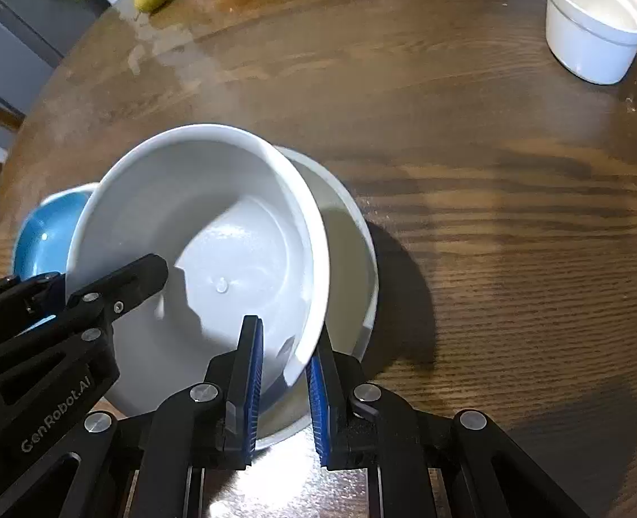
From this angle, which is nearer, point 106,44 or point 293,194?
point 293,194

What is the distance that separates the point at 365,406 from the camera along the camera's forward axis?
3.09 inches

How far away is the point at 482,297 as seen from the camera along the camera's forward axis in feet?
0.55

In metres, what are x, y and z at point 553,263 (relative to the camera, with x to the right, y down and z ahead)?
(0.128, 0.004, 0.159)

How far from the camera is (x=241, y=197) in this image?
152 millimetres

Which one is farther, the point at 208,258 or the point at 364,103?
the point at 364,103

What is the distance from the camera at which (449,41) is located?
21.8 cm

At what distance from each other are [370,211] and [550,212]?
108 mm

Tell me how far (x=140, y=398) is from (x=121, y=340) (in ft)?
0.10

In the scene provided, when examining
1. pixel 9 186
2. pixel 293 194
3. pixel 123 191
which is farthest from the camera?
pixel 9 186

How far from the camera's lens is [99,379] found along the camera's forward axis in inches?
3.50

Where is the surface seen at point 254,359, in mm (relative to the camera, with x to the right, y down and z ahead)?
(-18, 30, 99)

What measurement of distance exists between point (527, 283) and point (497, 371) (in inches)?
1.88

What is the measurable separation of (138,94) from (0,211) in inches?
12.22

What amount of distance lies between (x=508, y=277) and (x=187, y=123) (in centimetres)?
26.7

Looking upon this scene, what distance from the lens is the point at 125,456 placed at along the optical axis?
0.202 feet

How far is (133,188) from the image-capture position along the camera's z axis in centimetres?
13.9

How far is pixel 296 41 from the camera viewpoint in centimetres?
26.1

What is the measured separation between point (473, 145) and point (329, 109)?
0.331 feet

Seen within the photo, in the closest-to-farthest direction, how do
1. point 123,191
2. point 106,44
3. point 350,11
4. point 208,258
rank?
point 123,191, point 208,258, point 350,11, point 106,44

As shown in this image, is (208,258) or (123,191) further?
(208,258)

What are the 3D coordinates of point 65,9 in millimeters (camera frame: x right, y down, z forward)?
(-954, -962, 819)

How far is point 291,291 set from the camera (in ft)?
0.48
